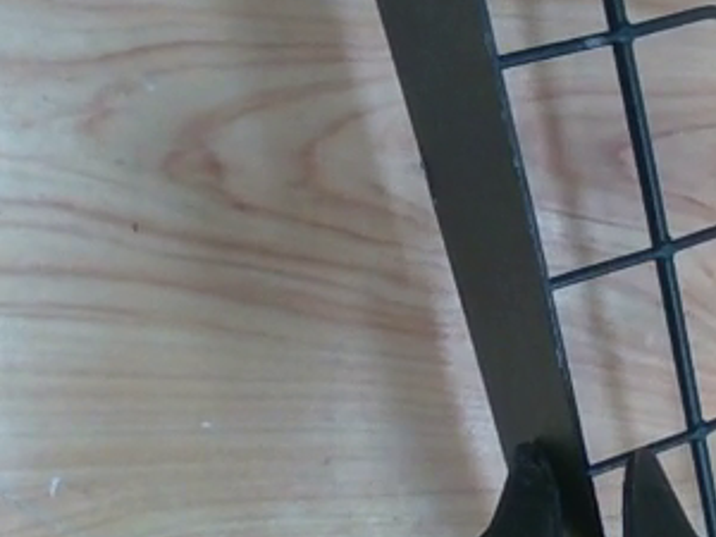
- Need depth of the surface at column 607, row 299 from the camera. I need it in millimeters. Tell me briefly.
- 193 mm.
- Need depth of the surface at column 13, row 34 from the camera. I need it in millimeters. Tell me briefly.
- 165 mm.
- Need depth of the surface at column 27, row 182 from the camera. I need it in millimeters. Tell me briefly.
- 170 mm.
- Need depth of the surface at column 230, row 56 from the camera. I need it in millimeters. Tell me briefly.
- 170 mm.
